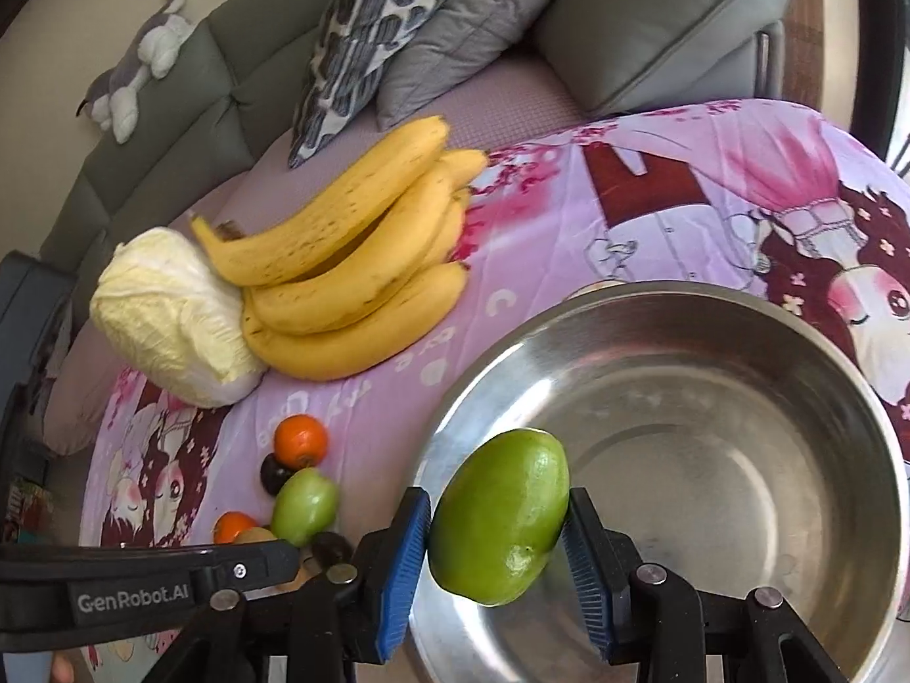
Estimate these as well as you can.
Can you estimate how wide the green fruit at pixel <503, 504> actually is? (Unit: cm) -> 3.4 cm
Straight-line distance, the green fruit at pixel <503, 504> to the steel bowl at pixel <719, 433>? (Unit: cm) -> 12.9 cm
Is the cabbage at pixel <163, 309> farther from the camera than the green fruit at pixel <503, 504>, or is it the other way around? -> the cabbage
Compute the depth of the steel bowl at pixel <719, 433> in camera coordinates. (Unit: cm) -> 17.3 cm
